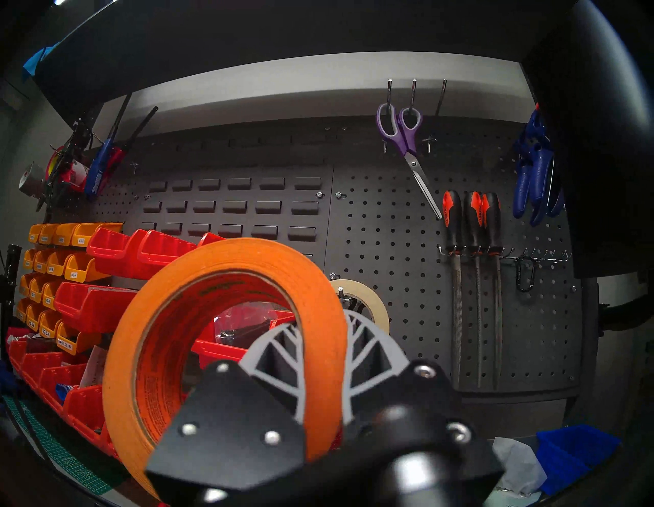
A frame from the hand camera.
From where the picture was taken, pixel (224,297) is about 5.5 in away.
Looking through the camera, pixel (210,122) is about 27.8 in away.
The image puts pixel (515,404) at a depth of 13.0 in.
